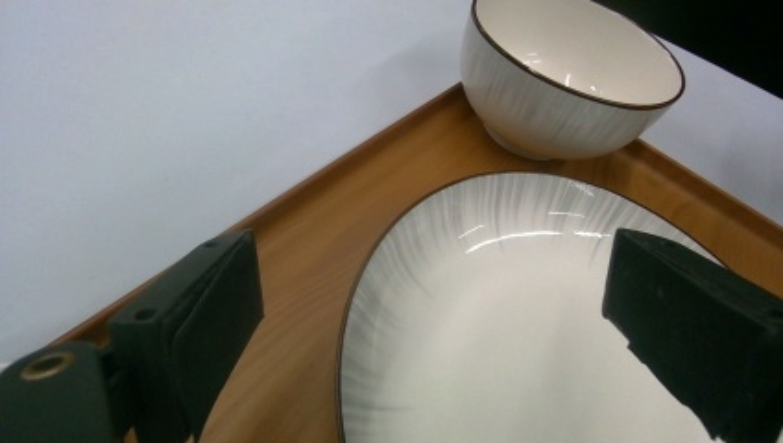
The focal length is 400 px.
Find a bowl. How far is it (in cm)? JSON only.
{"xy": [556, 102], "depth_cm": 17.6}
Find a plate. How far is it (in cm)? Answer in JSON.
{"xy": [499, 333], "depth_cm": 16.5}
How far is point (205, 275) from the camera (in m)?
0.071
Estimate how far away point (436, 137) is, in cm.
23.0
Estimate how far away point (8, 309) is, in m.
0.139
